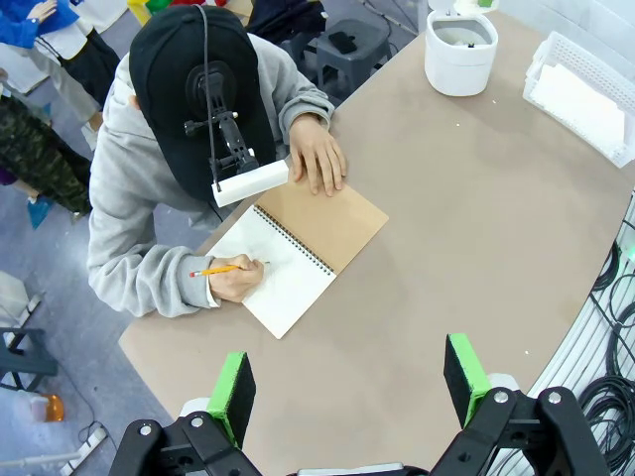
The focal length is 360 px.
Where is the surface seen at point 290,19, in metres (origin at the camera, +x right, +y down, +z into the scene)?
(-0.122, -1.019, 1.412)

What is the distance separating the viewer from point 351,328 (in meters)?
0.552

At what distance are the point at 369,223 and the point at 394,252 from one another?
0.065 metres

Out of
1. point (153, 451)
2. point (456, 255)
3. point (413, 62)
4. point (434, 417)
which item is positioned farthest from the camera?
point (413, 62)

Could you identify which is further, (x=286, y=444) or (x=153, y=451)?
(x=286, y=444)

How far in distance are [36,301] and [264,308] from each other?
203.0 cm

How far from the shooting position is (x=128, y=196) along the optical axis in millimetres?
573

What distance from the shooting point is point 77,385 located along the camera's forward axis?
152.0 cm

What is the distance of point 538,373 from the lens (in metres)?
0.473

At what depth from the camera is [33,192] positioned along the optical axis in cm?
193.4

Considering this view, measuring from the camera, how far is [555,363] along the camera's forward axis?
0.590 meters

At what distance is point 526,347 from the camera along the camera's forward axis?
490 mm

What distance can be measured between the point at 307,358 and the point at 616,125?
32.18 inches

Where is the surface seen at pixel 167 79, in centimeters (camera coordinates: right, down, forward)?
(-19.5, -21.3, 40.7)

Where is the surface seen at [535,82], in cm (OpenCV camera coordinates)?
(46.7, -34.3, 61.5)

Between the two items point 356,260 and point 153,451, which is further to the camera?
point 356,260

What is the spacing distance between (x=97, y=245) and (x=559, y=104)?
3.184 feet

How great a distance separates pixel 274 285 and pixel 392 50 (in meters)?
1.755

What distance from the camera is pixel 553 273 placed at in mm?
517

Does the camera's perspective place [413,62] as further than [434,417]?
Yes

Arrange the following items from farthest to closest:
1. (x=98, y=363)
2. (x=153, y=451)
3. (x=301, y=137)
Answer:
(x=98, y=363) > (x=301, y=137) > (x=153, y=451)

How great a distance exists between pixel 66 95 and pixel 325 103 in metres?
1.771

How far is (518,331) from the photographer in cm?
50.1
